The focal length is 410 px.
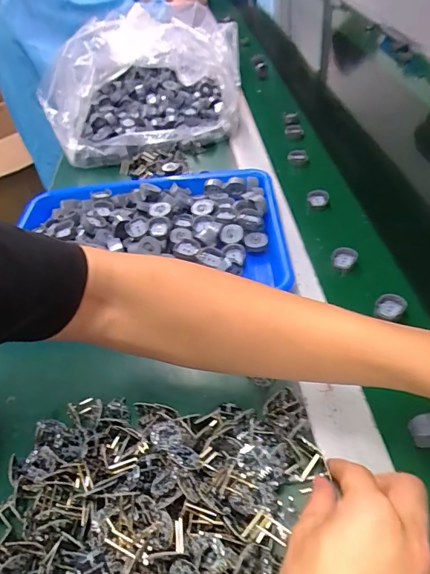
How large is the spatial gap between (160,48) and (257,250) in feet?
1.744

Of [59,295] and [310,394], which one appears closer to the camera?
[59,295]

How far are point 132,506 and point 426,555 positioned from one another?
0.169 metres

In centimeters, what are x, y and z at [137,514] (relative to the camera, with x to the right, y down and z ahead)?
(-4.9, 14.4, 25.6)

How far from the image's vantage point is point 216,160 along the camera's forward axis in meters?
0.682

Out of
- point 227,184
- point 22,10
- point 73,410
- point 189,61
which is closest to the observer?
point 73,410

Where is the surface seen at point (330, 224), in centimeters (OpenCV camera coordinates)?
(14.7, -7.8, 52.8)

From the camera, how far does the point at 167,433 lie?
1.012 ft

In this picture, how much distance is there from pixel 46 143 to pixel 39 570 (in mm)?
1118

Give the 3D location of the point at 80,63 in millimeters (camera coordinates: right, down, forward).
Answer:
(-225, -373, 712)

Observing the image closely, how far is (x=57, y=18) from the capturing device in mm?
957

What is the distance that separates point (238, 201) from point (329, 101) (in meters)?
1.593

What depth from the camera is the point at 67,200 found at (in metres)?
0.562

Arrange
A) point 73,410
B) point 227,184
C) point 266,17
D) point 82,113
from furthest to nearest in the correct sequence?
1. point 266,17
2. point 82,113
3. point 227,184
4. point 73,410

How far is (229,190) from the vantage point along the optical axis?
1.833 ft

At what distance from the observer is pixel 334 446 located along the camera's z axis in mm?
314

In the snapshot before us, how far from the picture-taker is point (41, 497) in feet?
0.965

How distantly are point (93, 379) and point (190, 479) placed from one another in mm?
159

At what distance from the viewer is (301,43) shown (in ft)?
7.061

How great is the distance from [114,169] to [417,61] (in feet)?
2.194

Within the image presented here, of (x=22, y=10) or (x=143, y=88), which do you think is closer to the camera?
(x=143, y=88)

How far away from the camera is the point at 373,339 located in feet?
0.840
